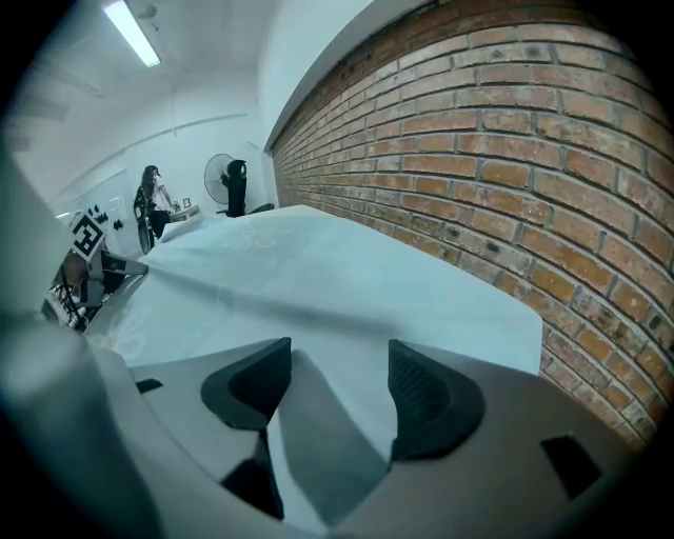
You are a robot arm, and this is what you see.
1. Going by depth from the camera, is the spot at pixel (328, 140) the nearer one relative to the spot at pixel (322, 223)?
no
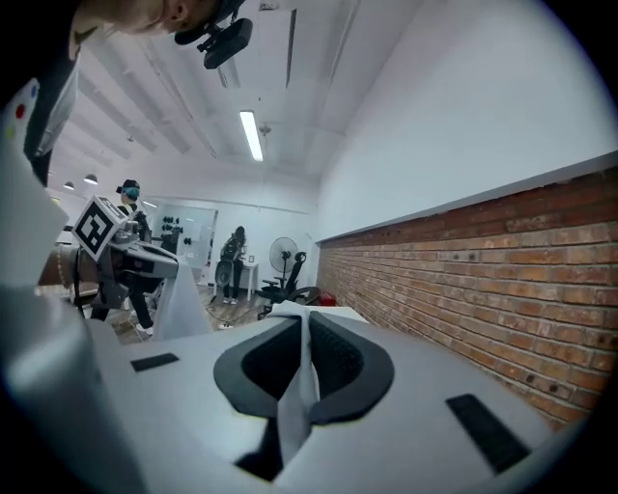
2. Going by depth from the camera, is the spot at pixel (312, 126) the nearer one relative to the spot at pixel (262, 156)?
yes
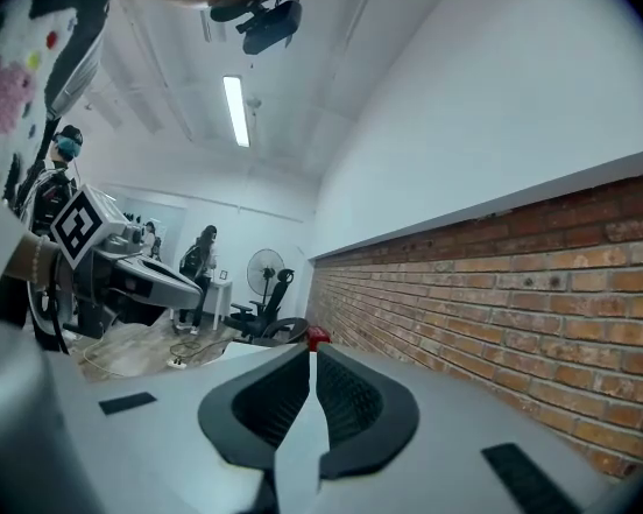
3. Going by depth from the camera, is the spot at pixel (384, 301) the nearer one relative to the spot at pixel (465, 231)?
no
